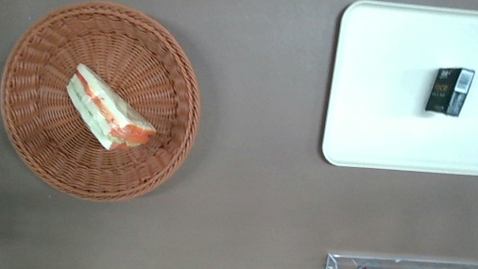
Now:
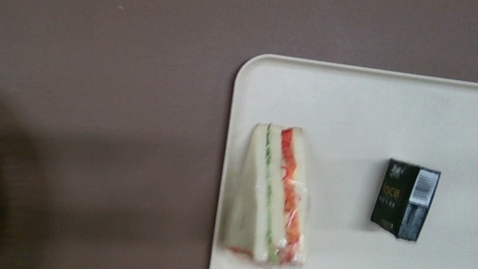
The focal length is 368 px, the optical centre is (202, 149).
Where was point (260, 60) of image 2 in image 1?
[358, 5]
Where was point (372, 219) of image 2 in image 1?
[427, 108]
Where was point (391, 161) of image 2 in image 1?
[440, 69]
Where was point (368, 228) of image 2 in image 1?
[425, 114]
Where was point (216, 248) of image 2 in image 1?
[326, 130]
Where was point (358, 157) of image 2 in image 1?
[418, 67]
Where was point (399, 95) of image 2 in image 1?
[447, 25]
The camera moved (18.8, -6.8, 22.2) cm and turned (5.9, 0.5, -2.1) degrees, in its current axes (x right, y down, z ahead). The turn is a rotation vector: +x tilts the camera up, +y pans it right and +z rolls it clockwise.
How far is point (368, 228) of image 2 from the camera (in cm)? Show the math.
Match in image 1: (425, 114)
Lens distortion: small
With the camera's turn undone = (425, 114) rotated by (-5.9, -0.5, 2.1) degrees = (420, 160)
Shift in y = 160 - 228 = -68 px
Pixels from centre = 160 - 149 = 11 px
Depth = (focal length * move down - pixels from centre * move ahead) / shift = (368 * (-6.8) - 11 * 22.2) / (-68) = (-2502.4 - 244.2) / (-68) = -2746.6 / (-68) = 40.4 cm
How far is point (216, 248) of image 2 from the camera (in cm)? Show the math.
Match in image 1: (326, 130)
Lens distortion: small
With the camera's turn undone = (326, 130) rotated by (-5.9, -0.5, 2.1) degrees = (322, 172)
Shift in x = 322 - 216 = 106 px
Pixels from centre = 322 - 202 = 120 px
Depth = (focal length * move right - pixels from centre * move ahead) / shift = (368 * 18.8 - 120 * 22.2) / 106 = (6918.4 - 2664) / 106 = 4254.4 / 106 = 40.1 cm
